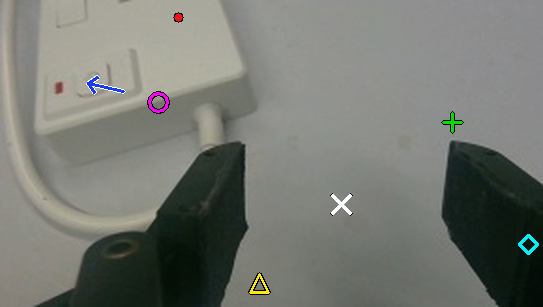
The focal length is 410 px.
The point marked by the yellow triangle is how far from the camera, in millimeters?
149 mm

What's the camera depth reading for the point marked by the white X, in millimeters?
162 mm

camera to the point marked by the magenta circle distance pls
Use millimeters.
171 mm

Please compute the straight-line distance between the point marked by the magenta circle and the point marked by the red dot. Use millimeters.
55 mm

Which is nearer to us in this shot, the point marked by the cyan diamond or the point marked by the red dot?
the point marked by the cyan diamond

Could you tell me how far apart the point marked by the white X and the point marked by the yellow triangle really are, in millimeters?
44 mm

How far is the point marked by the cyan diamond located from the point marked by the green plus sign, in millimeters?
121 mm

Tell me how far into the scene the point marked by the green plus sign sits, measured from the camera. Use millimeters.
178 mm

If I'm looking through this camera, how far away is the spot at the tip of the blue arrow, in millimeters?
180 mm

